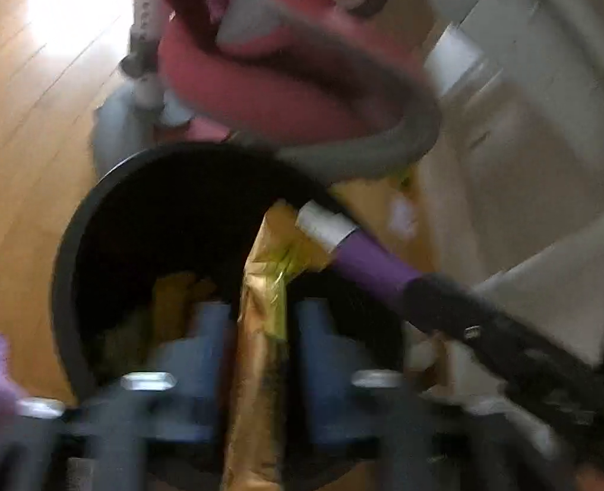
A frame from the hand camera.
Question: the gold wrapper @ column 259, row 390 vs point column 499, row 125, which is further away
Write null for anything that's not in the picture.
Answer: Point column 499, row 125.

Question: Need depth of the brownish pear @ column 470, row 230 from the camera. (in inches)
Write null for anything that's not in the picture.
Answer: null

